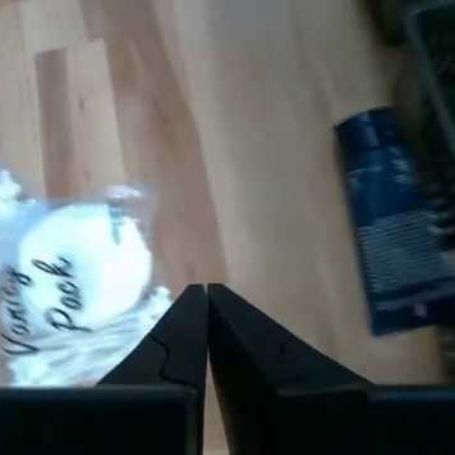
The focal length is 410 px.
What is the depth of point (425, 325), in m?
0.183
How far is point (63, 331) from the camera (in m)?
0.180
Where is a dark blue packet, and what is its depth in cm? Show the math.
Location: (412, 285)
Edges: (381, 109), (420, 327)
Size in pixels = √((420 − 381)² + (327 − 109)²) = 221 px
Actual size ≈ 9.9 cm
Depth = focal length × actual size / size in pixels = 410 × 9.9 / 221 = 18.4 cm
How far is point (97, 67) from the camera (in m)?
0.239
